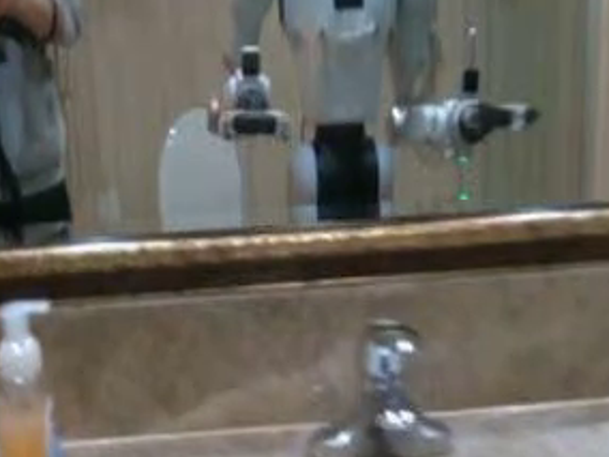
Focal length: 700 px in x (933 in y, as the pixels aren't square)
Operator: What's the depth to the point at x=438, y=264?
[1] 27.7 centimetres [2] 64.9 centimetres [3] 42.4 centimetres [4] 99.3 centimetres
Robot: [2] 64.9 centimetres
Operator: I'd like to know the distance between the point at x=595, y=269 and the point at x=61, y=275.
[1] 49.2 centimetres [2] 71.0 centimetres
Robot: [1] 49.2 centimetres
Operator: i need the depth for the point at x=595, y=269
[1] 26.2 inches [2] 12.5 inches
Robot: [1] 26.2 inches
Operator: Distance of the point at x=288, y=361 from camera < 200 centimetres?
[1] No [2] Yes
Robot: [2] Yes
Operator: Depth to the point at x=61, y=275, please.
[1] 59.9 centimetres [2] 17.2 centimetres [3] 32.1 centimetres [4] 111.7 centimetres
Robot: [1] 59.9 centimetres
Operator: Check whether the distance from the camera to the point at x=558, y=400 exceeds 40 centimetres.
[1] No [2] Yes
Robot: [2] Yes
